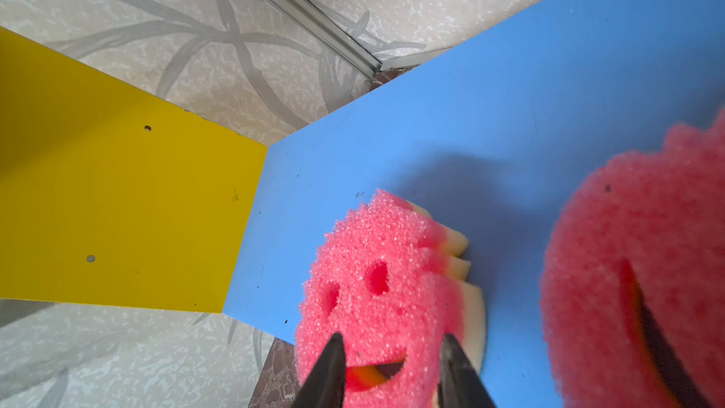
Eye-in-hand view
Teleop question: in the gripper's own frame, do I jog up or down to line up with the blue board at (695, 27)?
Up
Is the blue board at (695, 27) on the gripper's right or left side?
Right
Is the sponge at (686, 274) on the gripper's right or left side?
Right
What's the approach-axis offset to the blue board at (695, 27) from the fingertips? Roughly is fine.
About 7 centimeters
